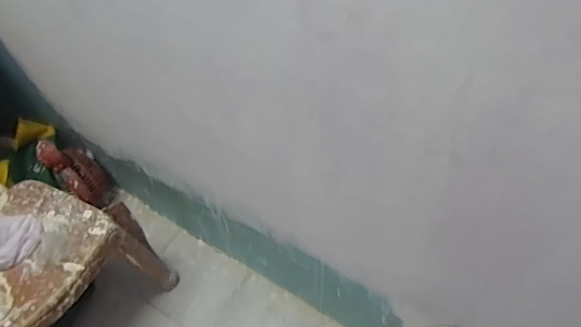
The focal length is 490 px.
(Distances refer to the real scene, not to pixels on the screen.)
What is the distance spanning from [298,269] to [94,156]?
885 millimetres

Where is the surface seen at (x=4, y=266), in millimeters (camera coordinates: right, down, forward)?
(-740, 269, 1282)

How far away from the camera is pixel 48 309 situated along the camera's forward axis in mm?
1178

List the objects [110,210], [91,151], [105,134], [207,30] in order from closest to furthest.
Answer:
[207,30] → [110,210] → [105,134] → [91,151]

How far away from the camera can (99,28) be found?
4.181 ft

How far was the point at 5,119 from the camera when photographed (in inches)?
62.63

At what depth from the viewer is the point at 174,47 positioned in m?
1.178

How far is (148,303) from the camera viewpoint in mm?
1537

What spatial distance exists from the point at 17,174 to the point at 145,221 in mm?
453

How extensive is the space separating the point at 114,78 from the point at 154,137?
18.9 centimetres

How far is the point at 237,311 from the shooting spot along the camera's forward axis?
1.585 meters

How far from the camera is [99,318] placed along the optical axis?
58.29 inches

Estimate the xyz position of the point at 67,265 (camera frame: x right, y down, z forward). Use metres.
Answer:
(-0.559, 0.259, 1.236)

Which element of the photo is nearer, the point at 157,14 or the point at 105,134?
the point at 157,14

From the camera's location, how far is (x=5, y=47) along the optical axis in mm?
1466

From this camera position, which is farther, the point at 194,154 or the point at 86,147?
the point at 86,147

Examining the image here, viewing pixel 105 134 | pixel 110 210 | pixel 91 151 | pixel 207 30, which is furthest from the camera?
pixel 91 151

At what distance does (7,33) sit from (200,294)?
969 mm

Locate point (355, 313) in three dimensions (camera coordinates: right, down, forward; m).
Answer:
(0.182, 0.417, 1.320)

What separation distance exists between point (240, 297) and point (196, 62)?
812mm

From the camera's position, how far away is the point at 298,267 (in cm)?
141.8

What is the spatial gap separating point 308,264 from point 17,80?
105.2cm

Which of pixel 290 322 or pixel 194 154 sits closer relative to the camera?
pixel 194 154
